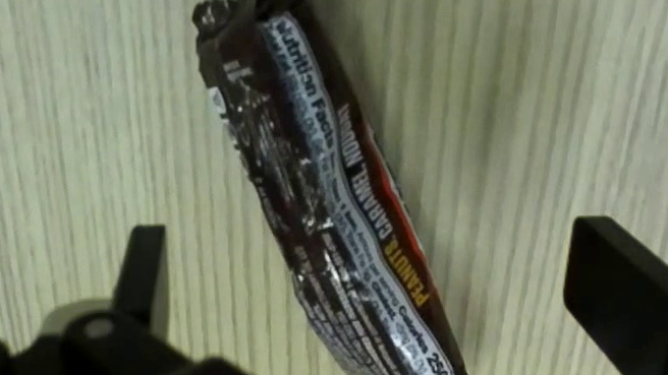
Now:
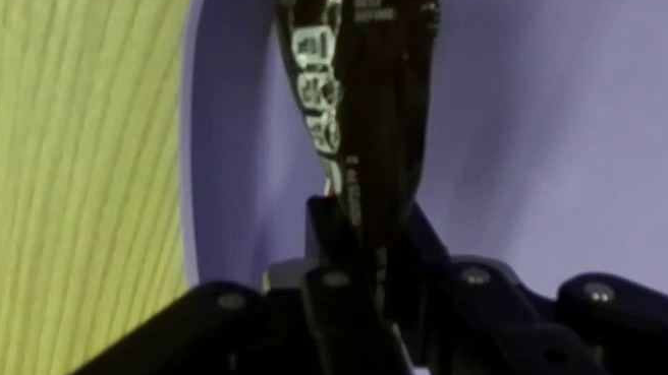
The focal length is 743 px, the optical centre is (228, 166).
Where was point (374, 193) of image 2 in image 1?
moved
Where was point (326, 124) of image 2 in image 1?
moved
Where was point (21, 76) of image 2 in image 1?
out of view
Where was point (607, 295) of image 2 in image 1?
on the gripper
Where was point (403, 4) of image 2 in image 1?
moved
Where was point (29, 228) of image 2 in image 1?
out of view
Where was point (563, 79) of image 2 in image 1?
out of view
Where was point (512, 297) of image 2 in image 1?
on the gripper
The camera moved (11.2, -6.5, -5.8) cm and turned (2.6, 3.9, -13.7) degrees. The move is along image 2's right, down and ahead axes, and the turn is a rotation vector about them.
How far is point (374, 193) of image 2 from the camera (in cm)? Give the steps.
Match in image 1: it moved, so can't triangulate
Depth by eye ≈ 14.1 cm
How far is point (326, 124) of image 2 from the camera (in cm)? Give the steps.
Match in image 1: it moved, so can't triangulate
Depth by eye ≈ 14.0 cm
